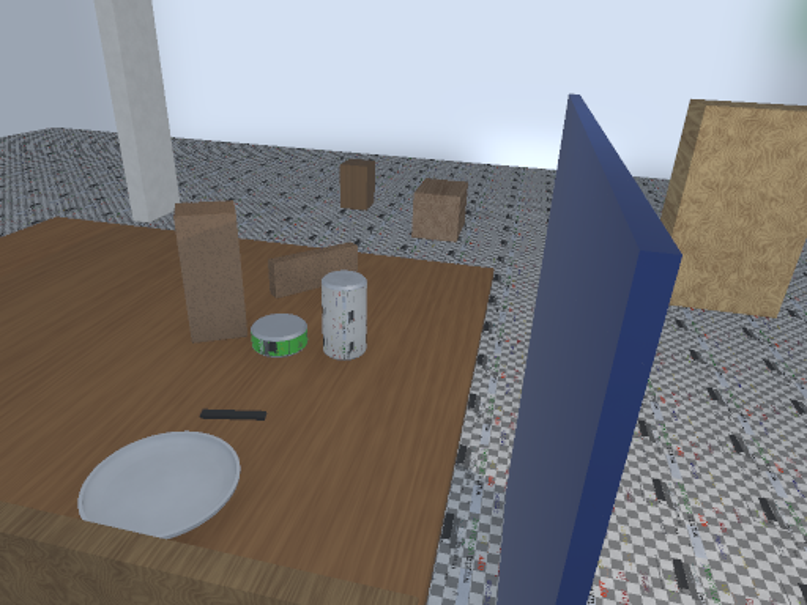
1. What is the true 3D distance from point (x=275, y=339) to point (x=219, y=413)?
151 millimetres.
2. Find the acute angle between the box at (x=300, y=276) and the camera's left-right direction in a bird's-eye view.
38°.
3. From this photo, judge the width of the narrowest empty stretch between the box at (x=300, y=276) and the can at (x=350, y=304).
190 millimetres.
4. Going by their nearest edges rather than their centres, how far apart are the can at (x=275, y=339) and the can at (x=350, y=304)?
27 millimetres.
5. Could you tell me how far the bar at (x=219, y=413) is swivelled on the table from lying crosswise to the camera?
0°.
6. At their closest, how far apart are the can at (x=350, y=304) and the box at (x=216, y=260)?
127 millimetres.
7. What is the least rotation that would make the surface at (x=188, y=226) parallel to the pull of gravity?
0°.
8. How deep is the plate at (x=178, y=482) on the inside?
13 millimetres.
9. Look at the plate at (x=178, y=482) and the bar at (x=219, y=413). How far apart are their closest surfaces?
44 millimetres.
